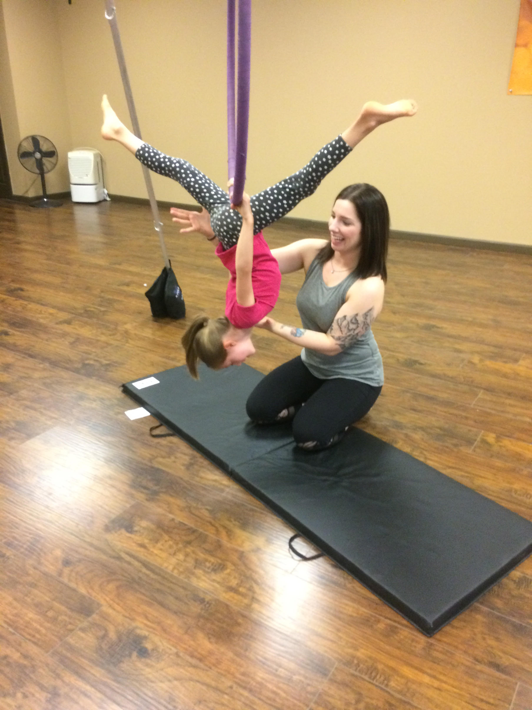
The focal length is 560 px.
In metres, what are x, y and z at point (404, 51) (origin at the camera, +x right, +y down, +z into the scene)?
(1.17, -2.55, 4.75)

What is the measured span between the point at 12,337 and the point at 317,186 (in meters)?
1.96

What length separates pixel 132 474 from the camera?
2021mm

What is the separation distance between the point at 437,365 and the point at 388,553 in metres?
1.44

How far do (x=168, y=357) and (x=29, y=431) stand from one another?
838mm

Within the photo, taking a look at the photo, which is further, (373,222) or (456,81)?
(456,81)

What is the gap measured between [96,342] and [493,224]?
3563 mm

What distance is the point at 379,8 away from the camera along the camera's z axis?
15.5 ft

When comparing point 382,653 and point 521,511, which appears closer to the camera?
point 382,653

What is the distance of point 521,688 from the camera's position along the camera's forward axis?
4.29ft

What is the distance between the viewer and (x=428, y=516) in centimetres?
176

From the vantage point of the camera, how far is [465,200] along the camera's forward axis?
16.1 ft

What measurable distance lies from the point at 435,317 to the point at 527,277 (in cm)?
122

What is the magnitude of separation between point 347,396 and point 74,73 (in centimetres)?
647

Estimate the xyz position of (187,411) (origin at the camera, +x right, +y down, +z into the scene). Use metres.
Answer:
(-0.32, 0.23, 2.32)

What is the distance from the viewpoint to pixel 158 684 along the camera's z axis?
1.30m

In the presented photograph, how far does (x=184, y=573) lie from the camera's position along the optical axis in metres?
1.61

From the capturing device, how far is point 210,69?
582cm

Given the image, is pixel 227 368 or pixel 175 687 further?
pixel 227 368

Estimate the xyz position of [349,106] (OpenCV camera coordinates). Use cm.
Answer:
(77, -228, 518)

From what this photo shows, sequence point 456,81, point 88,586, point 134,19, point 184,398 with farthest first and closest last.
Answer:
point 134,19
point 456,81
point 184,398
point 88,586

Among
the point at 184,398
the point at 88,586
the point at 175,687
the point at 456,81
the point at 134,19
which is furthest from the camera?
the point at 134,19

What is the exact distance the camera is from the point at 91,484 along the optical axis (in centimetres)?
197
